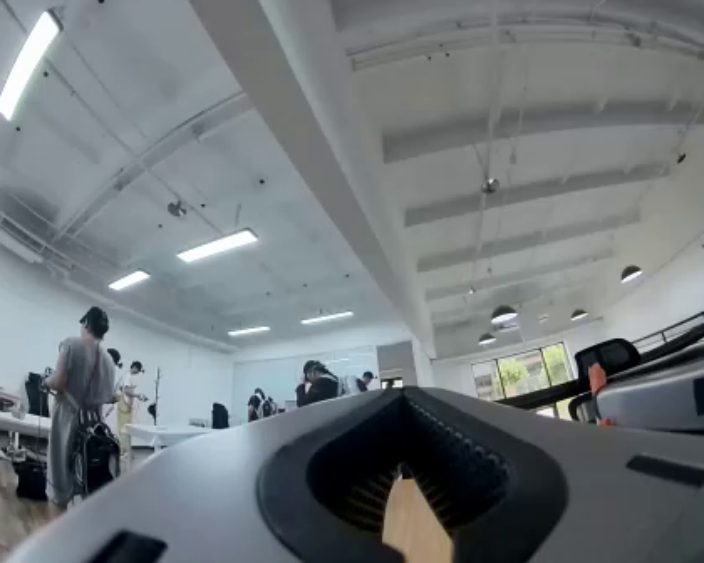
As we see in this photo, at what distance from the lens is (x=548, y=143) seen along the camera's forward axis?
2.525m

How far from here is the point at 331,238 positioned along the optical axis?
4388 millimetres

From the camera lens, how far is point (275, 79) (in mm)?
822

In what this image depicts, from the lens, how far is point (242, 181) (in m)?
3.114

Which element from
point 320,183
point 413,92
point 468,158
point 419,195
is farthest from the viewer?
point 419,195

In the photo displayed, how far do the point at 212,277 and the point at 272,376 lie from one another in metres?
3.080

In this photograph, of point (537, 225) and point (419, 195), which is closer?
point (419, 195)

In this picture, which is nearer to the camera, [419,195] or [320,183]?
[320,183]

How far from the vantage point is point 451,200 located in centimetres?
373.9

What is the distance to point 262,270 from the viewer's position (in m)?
5.204

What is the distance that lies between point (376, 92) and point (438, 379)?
6.675 meters

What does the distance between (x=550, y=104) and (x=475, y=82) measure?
1.054 meters

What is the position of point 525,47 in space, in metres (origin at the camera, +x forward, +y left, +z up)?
(1.422, -1.481, 2.171)

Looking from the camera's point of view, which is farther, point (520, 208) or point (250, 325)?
point (250, 325)

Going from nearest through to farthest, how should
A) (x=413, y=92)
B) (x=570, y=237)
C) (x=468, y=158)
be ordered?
(x=413, y=92)
(x=468, y=158)
(x=570, y=237)

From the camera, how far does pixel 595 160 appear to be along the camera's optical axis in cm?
262.1

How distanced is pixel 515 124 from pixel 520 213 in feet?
6.690

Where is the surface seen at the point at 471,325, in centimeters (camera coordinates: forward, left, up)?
(665.6, -338.9, -131.9)

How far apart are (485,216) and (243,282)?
5.130m

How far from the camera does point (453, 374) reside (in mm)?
6388

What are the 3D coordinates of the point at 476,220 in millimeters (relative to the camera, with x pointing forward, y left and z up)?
(4035, -2192, 1094)

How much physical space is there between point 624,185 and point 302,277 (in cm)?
679.5

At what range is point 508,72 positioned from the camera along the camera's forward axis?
5.693ft
